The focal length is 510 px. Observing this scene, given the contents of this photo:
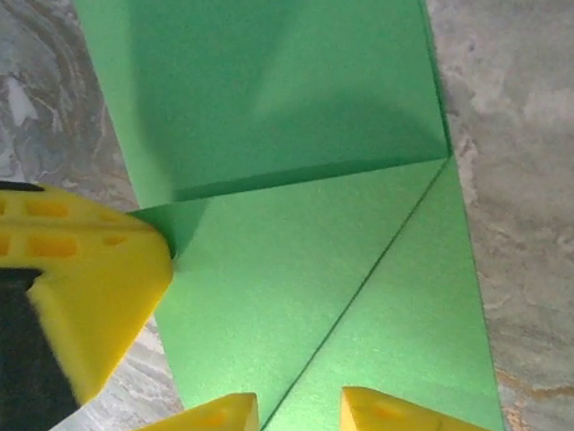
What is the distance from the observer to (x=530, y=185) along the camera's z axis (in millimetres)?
80

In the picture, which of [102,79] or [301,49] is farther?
[102,79]

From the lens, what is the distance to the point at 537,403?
91mm

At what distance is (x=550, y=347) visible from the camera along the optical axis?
0.086 meters

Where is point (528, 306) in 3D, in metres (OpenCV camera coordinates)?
(0.042, 0.016, 0.086)

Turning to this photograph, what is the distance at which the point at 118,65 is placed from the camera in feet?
0.460

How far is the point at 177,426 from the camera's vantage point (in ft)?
0.247

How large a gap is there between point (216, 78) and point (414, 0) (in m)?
0.051

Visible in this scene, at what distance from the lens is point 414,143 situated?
0.296ft

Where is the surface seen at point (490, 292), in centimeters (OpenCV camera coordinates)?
(3.7, 1.4, 9.0)

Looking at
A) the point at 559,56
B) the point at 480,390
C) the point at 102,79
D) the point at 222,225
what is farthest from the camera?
the point at 102,79

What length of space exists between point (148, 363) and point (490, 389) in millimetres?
133

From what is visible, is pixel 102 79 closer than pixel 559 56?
No

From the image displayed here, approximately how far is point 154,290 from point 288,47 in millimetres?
69

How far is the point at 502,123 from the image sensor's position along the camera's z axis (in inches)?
3.14

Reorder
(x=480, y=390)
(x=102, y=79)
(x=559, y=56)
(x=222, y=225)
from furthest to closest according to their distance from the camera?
1. (x=102, y=79)
2. (x=222, y=225)
3. (x=480, y=390)
4. (x=559, y=56)

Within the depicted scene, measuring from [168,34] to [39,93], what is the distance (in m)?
0.081

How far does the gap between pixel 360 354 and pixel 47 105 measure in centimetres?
13.8

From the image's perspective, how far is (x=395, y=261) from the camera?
3.97 inches

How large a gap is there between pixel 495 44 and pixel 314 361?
8.3 cm

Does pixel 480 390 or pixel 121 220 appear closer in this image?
pixel 480 390

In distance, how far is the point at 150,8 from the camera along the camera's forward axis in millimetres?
124

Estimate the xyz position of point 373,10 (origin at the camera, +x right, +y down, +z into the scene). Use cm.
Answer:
(1.5, -3.6, 8.8)
